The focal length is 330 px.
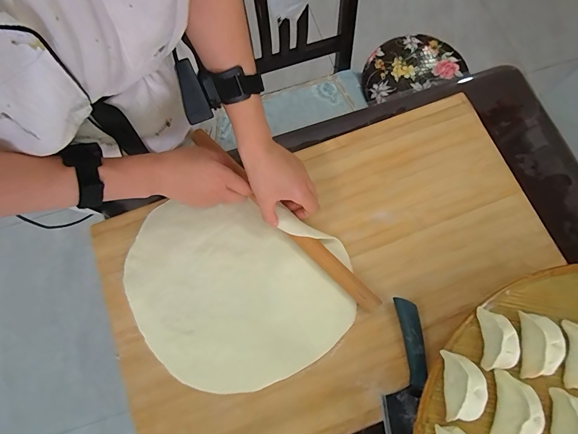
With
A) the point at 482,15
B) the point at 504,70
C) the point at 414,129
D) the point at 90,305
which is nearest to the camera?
the point at 414,129

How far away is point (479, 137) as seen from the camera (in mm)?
548

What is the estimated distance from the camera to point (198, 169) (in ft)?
1.38

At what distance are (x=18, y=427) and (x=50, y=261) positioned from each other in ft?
2.13

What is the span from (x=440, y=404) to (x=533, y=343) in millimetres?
118

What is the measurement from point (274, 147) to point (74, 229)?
1.47 meters

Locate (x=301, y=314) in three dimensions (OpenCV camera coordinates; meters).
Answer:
(0.018, 0.139, 0.473)

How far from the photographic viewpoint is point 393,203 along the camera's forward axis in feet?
1.69

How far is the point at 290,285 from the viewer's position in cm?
48.6

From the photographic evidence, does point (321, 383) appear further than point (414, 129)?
No

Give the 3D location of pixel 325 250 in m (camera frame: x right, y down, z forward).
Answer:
(0.053, 0.049, 0.485)

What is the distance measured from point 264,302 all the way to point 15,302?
153.0 cm

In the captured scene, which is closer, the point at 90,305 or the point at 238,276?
the point at 238,276

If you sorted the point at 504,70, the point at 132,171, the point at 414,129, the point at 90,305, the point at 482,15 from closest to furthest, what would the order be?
1. the point at 132,171
2. the point at 414,129
3. the point at 504,70
4. the point at 90,305
5. the point at 482,15

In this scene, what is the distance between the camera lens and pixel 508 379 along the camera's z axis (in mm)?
346

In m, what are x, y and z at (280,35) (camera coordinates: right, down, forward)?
(-0.020, -0.443, 0.805)

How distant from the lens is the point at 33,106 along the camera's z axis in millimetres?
238

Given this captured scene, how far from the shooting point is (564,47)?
1.58 meters

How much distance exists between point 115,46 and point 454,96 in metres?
0.53

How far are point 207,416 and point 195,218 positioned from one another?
282 mm

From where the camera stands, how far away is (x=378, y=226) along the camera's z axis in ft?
1.67

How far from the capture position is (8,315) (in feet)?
4.71

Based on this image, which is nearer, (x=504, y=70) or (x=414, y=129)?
(x=414, y=129)
